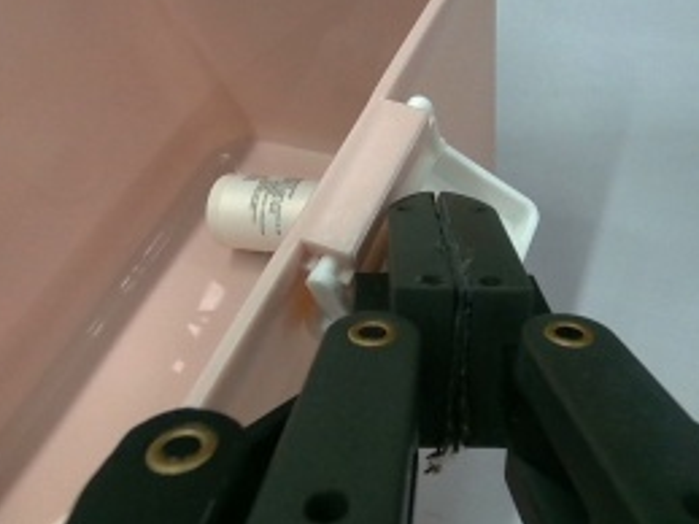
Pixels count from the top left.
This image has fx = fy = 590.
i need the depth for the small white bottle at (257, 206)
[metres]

Estimated at 0.231 metres.

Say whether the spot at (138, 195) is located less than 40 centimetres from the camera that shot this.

Yes.

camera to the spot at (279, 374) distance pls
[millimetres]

Approximately 100 millimetres.

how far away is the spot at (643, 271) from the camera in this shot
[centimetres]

21.2 centimetres from the camera.

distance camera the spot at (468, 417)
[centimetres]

The depth is 8.6 centimetres.

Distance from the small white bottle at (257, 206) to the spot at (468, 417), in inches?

Roughly 6.3 inches.

